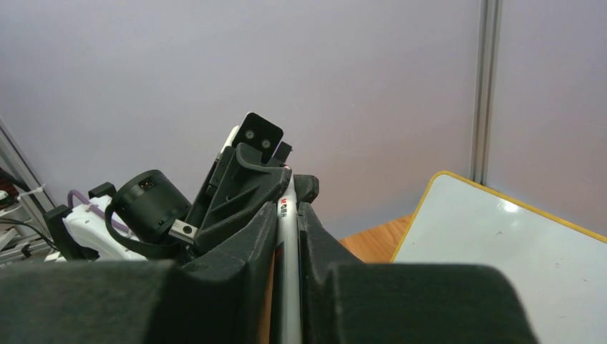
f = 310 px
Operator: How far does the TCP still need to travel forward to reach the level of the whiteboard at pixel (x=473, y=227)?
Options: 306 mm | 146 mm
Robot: 146 mm
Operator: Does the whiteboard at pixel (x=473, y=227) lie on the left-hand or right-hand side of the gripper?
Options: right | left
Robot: right
